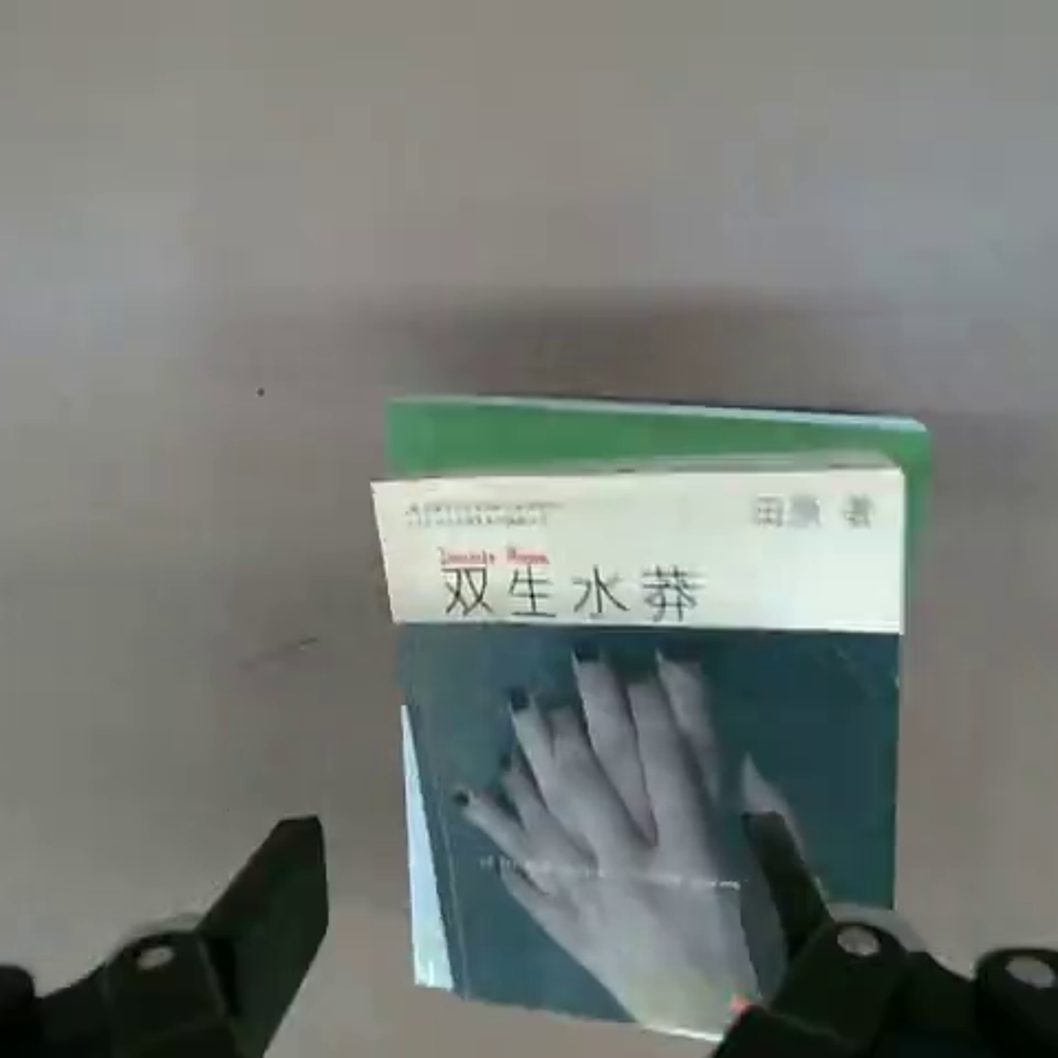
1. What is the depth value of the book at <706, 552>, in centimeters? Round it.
26 centimeters
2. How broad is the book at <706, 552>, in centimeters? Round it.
16 centimeters
